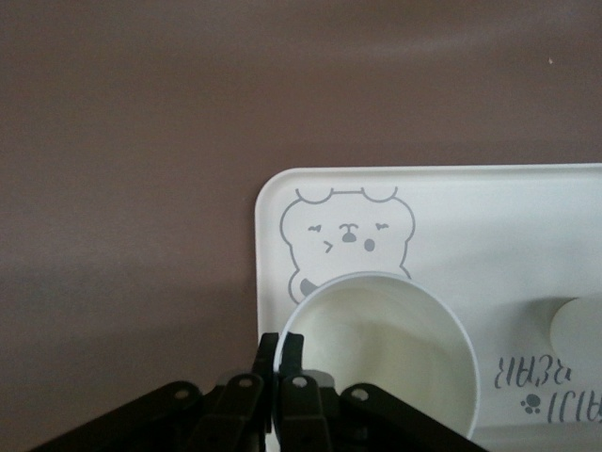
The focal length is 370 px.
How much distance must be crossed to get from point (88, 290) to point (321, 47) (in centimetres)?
25.6

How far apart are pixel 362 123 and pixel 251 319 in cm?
17.3

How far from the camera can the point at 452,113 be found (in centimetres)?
28.9

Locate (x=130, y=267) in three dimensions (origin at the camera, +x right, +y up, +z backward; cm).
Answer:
(-12.9, -2.8, -26.9)

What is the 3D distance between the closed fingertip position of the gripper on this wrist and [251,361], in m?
0.116

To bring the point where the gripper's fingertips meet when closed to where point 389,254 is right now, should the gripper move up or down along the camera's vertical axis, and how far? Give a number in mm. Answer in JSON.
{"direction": "up", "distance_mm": 44}

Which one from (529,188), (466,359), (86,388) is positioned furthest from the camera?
(529,188)

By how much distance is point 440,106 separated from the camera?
0.289 meters

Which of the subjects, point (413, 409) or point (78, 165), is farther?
point (78, 165)

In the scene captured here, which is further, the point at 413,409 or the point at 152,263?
the point at 152,263

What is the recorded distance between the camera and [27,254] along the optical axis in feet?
0.870

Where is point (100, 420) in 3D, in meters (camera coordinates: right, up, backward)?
(-0.056, -0.052, -0.099)

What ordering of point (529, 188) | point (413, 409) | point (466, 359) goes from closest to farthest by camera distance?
point (413, 409)
point (466, 359)
point (529, 188)

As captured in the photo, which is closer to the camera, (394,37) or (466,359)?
(466,359)

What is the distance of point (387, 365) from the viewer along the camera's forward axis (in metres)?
0.205

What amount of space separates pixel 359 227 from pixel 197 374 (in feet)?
0.535

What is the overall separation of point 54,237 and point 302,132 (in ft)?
0.659

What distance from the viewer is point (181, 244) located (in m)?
0.272

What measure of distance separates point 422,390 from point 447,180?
167mm

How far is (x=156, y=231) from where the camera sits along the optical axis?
10.68 inches

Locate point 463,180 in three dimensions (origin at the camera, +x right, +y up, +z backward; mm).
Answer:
(125, 39, -284)

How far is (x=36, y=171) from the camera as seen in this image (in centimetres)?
26.8

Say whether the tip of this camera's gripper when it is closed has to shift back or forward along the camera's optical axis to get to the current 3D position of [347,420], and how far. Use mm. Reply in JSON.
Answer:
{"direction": "back", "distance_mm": 57}

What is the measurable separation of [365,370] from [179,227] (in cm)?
16.5

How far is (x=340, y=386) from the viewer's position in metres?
0.216

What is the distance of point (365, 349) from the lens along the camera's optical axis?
21.3 centimetres

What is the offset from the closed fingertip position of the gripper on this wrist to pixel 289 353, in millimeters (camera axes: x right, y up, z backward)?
(5, 14, 22)
